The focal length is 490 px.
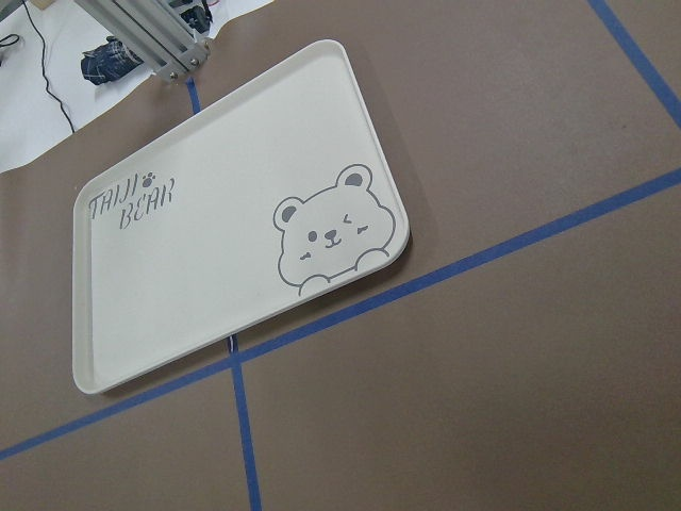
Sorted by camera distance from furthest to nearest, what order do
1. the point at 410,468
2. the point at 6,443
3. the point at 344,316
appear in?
the point at 6,443, the point at 344,316, the point at 410,468

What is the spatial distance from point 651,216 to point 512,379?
0.471 feet

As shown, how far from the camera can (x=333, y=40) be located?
0.504 metres

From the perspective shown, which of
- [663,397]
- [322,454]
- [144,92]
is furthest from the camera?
[144,92]

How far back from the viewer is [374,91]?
1.538 ft

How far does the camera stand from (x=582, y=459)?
0.302 metres

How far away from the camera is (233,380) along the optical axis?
432 millimetres

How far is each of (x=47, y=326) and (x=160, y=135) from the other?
258 millimetres

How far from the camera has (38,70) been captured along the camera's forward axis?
102.7 centimetres

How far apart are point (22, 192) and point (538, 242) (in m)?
0.677

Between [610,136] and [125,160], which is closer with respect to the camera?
[610,136]

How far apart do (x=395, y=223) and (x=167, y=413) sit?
10.67 inches

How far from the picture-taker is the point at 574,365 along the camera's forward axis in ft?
1.053

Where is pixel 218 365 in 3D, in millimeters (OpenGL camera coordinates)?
(-111, -101, -443)

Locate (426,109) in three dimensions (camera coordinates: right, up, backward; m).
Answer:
(0.075, 0.128, -0.436)

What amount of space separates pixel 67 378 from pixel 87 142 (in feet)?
1.027

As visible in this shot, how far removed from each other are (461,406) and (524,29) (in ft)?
1.034

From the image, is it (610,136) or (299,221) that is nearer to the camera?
(610,136)

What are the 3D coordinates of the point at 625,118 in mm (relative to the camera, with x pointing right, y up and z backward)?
(206, 98, -357)

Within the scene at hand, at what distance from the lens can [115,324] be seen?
20.33 inches

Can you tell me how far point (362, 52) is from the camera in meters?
0.492

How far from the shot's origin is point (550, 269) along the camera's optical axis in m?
0.347

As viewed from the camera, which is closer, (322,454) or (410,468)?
(410,468)
